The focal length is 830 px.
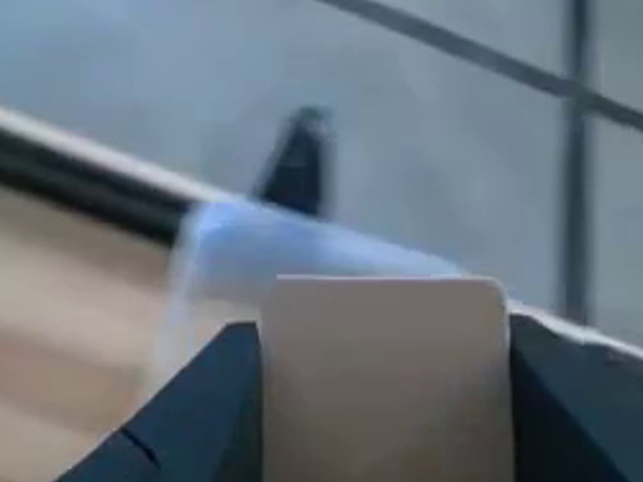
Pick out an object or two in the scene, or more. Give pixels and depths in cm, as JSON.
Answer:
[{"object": "plain wood block", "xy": [385, 401], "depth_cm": 9.3}]

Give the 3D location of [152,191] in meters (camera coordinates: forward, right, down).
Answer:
(0.402, -0.082, -0.025)

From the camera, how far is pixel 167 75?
5.678 ft

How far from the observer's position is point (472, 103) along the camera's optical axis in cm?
200.9

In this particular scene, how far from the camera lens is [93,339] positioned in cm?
36.6

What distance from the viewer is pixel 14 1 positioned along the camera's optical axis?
1696 millimetres

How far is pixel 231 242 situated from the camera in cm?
36.6

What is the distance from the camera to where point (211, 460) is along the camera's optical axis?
70 mm

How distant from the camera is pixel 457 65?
6.779 feet

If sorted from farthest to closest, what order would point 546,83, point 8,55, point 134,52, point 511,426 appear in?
point 546,83 → point 134,52 → point 8,55 → point 511,426

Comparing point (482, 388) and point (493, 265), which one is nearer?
point (482, 388)

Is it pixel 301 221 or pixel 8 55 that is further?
pixel 8 55

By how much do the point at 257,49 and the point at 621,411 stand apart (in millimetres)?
1846

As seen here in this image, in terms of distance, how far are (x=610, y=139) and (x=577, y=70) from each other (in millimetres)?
231

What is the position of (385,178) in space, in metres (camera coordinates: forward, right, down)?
(1.785, 0.135, -0.136)

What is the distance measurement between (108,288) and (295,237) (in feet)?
0.30

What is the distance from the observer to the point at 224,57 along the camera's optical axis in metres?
1.81

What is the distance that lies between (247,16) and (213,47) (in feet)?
0.46
